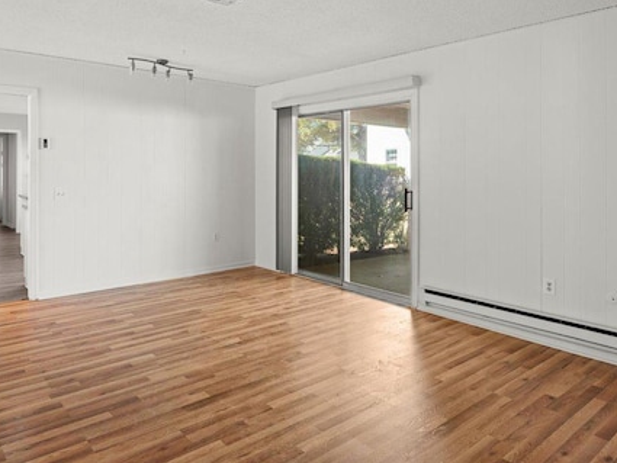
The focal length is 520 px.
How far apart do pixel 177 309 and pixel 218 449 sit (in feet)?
8.79

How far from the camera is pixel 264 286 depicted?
6.13 m

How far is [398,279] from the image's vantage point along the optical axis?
5828mm

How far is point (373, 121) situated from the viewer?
5884mm

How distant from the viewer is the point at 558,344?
4272 millimetres

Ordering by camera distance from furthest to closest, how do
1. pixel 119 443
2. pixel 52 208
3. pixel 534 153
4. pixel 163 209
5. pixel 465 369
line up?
pixel 163 209 > pixel 52 208 > pixel 534 153 > pixel 465 369 > pixel 119 443

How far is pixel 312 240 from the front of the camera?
6766 millimetres

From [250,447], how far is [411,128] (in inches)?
145

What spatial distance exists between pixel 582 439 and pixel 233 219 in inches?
200

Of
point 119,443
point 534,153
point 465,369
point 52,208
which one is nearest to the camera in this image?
point 119,443

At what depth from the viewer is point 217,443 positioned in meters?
2.51

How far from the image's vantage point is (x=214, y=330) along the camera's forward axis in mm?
4368

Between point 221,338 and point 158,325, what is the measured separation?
0.67 meters

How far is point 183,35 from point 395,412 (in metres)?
3.53

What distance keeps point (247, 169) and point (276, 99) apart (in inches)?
40.3

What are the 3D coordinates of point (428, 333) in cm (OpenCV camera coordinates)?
(100, 86, 451)

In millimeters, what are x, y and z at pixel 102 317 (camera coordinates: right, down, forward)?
(-1927, 801, 4638)

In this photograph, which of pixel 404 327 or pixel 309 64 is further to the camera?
pixel 309 64

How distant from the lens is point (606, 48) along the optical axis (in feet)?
13.1

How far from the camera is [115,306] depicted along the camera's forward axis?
5006 millimetres

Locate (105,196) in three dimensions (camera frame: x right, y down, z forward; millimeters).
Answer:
(-2335, -402, 5720)

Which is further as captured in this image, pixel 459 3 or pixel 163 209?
pixel 163 209
